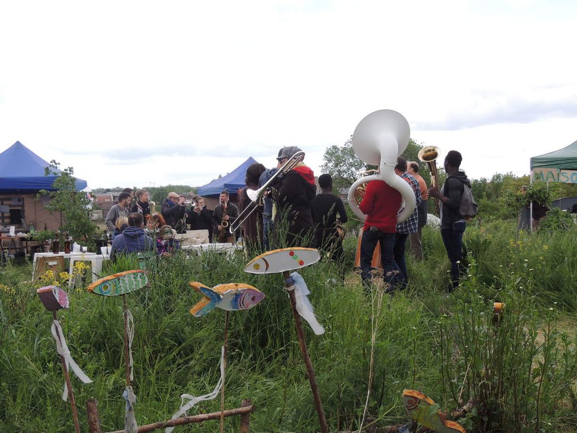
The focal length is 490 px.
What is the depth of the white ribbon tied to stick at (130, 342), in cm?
196.9
